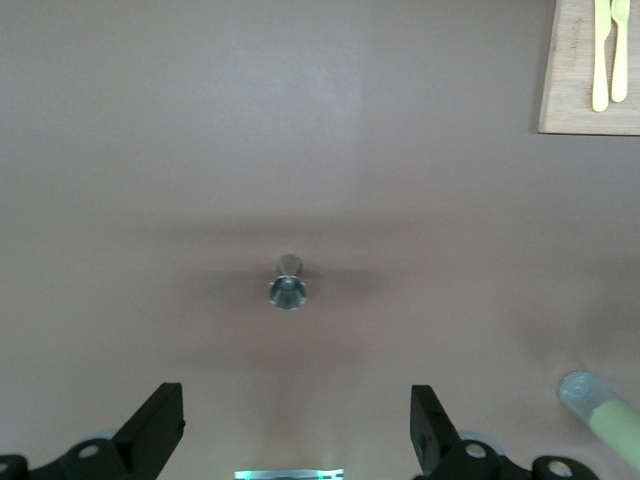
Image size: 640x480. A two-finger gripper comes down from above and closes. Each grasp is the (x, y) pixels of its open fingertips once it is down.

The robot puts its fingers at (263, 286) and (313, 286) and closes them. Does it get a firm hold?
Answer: Yes

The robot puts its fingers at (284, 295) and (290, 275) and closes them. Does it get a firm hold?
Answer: No

